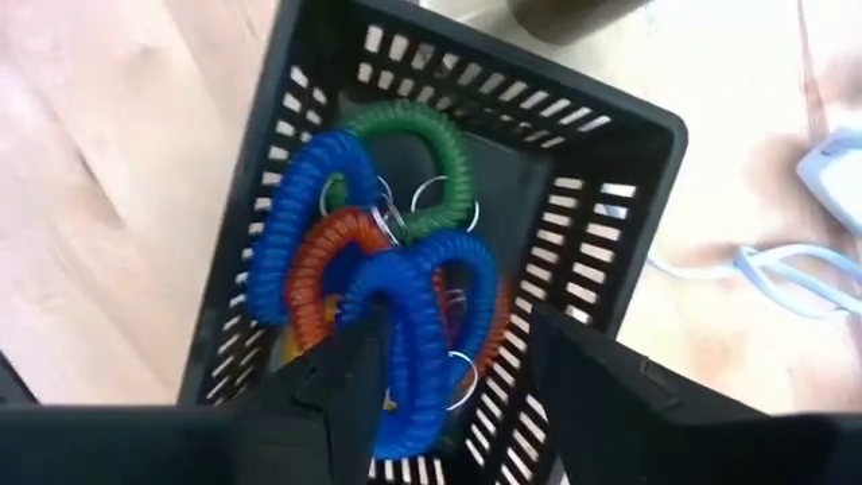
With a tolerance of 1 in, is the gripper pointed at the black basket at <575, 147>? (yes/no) No
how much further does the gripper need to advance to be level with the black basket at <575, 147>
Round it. ~0.06 m
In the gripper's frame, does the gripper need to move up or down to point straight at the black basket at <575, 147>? Up
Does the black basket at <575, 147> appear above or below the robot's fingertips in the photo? Above
